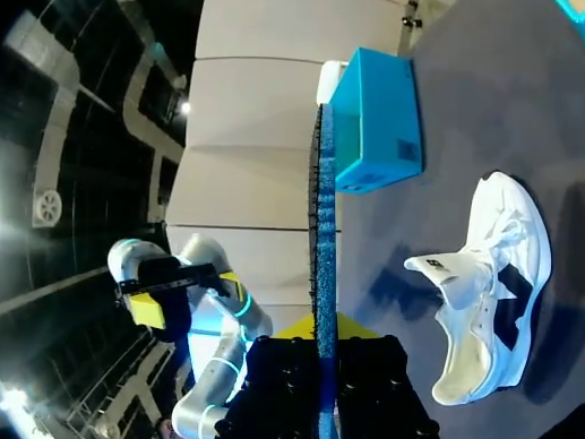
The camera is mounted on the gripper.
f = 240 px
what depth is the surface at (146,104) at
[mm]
~3935 millimeters.
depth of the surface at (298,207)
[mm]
~1791 millimeters.
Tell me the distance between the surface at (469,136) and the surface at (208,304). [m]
~2.227 meters.
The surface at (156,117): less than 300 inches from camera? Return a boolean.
True
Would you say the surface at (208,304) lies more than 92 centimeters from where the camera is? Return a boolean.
True
